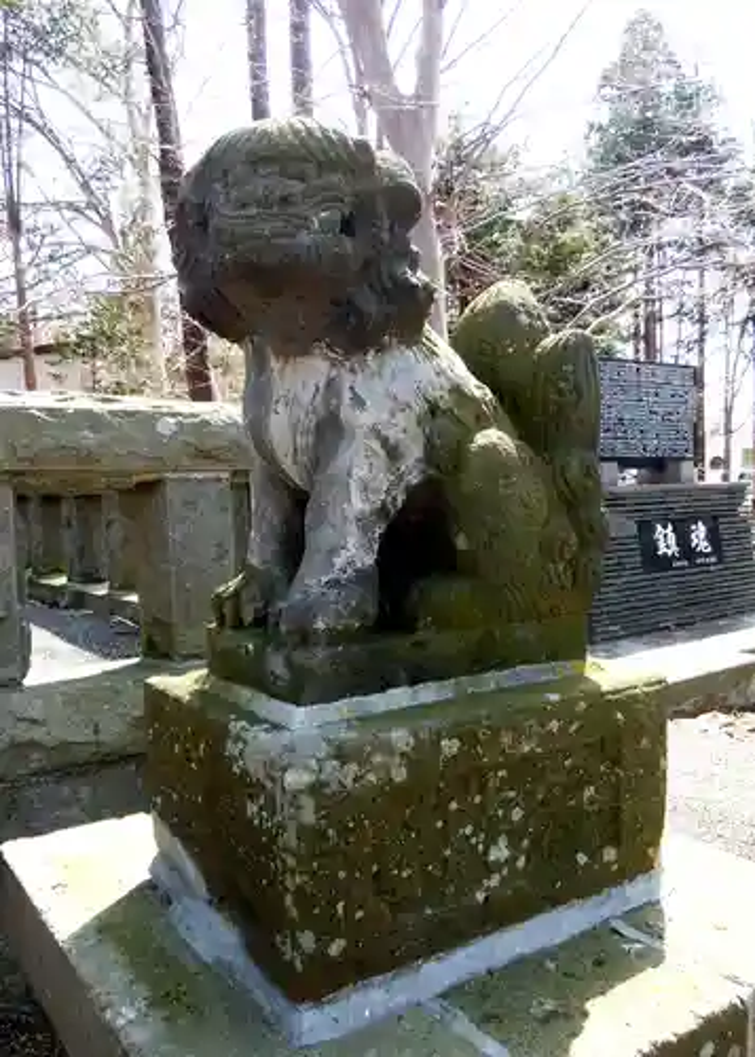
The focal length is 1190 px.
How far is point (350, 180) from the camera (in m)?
1.580
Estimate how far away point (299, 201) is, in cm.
154.3
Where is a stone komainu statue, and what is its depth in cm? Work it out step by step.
Position in the image: (385, 406)
Endpoints: (233, 136), (538, 652)
Apparent span = sqrt((538 - 233)^2 + (652 - 136)^2) = 599 px
Actual span ≈ 84.9 cm
Distance = focal length * actual span / apparent span = 1190 * 84.9 / 599 = 168.7 cm
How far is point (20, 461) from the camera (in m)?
2.204
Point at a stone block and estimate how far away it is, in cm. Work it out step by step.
Position in the image: (404, 812)
Endpoints: (168, 829), (663, 791)
Apparent span = sqrt((663 - 168)^2 + (829 - 791)^2) = 496 px
Actual span ≈ 67.6 cm
Distance = focal length * actual span / apparent span = 1190 * 67.6 / 496 = 162.2 cm
